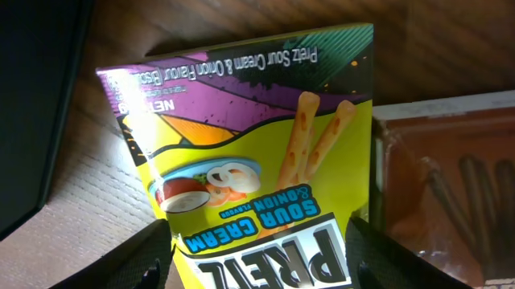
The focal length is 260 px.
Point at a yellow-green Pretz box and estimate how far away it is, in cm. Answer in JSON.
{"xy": [244, 113], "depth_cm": 8.2}
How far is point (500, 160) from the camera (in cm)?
7.7
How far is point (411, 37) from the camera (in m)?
0.087
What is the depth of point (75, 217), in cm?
14.6
